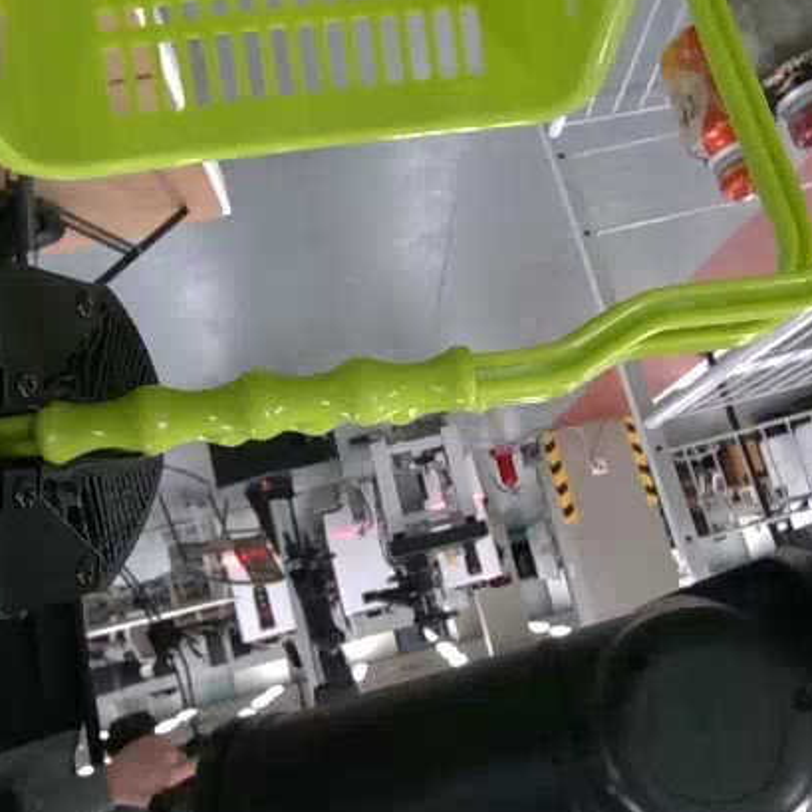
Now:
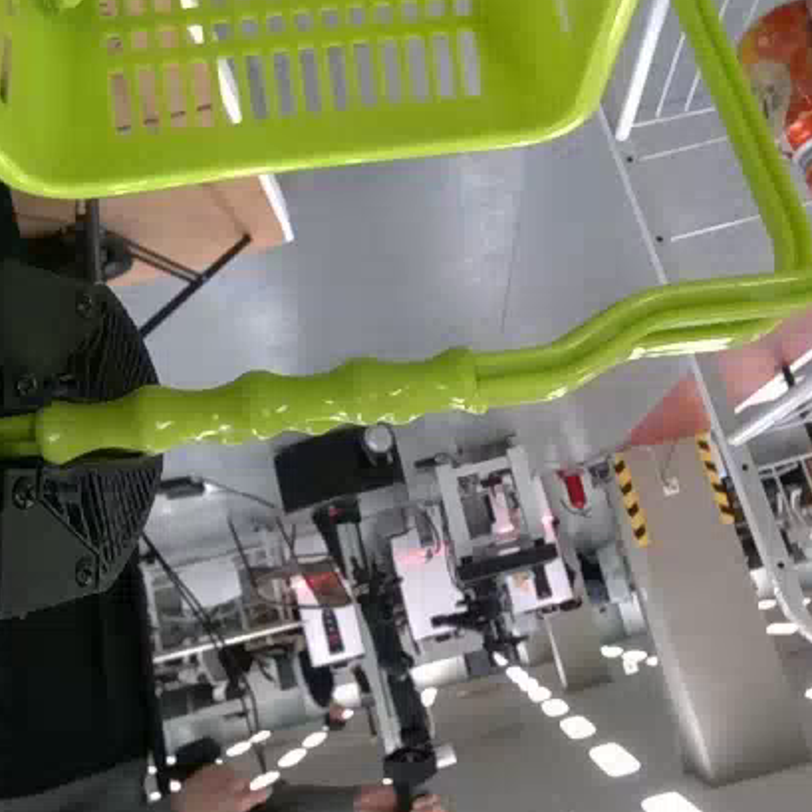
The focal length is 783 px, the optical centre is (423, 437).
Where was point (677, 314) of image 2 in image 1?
moved
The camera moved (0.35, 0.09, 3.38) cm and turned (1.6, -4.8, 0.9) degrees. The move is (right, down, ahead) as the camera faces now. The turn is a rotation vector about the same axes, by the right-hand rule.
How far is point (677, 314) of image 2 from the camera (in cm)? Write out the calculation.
In image 1: it moved, so can't triangulate
Estimated depth ≈ 18.6 cm
